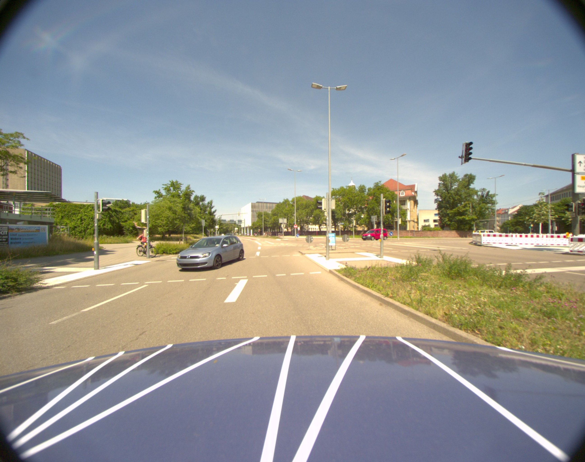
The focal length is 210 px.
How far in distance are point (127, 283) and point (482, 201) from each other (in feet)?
287

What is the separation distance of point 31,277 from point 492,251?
24.4 m

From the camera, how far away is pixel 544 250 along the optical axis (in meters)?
15.2

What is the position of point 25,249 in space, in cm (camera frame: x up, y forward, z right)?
(-96, 1244, -1622)

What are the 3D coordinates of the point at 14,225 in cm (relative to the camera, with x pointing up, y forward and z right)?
(54, 1403, -1908)

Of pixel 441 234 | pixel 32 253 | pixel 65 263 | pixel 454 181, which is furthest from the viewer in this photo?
pixel 454 181

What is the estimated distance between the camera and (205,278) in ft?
25.6

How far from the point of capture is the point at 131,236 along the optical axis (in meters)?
37.6

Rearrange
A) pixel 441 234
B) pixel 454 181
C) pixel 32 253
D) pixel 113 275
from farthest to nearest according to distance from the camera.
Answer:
pixel 454 181 → pixel 441 234 → pixel 32 253 → pixel 113 275

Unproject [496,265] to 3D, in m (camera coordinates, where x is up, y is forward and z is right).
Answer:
(-1.44, 9.28, 9.15)

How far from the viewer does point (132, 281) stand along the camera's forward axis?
25.0 feet

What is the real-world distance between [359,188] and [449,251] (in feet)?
205

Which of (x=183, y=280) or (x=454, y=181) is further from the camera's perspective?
(x=454, y=181)

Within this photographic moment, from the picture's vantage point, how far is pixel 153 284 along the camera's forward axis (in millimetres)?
7150

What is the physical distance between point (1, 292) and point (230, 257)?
6734 mm

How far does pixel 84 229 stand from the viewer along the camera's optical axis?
3166 centimetres

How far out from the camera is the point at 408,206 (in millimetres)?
75632

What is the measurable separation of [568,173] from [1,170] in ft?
197

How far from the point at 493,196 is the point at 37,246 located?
91990mm

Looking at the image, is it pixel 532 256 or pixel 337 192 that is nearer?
pixel 532 256

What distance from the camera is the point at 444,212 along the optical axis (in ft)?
237

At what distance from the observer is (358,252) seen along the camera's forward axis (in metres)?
14.4
